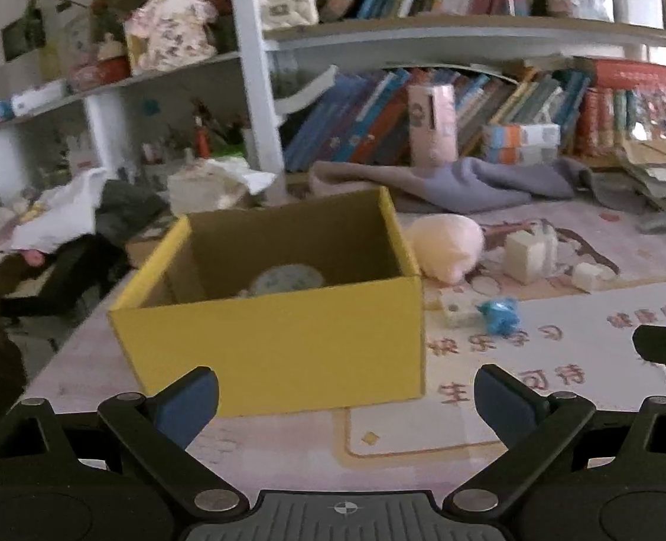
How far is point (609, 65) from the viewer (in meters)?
0.743

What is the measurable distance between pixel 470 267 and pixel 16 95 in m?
1.124

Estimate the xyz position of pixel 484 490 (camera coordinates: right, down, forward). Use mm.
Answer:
(24, 35, 61)

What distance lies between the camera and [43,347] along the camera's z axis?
3.850 feet

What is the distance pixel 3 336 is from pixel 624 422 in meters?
0.875

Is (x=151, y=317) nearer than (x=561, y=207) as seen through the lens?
Yes

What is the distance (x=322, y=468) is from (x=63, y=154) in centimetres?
124.3

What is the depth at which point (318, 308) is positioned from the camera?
0.314 metres

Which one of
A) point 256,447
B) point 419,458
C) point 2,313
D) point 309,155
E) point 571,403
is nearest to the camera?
point 571,403

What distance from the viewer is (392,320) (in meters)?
0.320

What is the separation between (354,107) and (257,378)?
647mm

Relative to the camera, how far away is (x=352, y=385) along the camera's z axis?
35.0 centimetres

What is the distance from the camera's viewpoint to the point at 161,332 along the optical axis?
32.4 cm

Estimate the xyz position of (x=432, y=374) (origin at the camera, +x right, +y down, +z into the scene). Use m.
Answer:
(0.091, 0.095, 0.389)

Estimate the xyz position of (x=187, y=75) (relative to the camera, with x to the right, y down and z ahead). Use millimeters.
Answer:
(-382, -502, 1020)

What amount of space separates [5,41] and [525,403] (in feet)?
5.169

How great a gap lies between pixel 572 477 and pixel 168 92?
1.207 m

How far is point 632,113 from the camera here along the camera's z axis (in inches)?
29.27

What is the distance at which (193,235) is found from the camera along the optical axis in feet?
1.695

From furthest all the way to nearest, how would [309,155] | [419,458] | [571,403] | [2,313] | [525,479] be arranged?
[309,155] → [2,313] → [419,458] → [571,403] → [525,479]

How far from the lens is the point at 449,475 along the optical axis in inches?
11.35

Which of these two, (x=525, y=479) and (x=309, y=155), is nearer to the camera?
(x=525, y=479)

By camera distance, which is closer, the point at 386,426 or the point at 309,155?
the point at 386,426
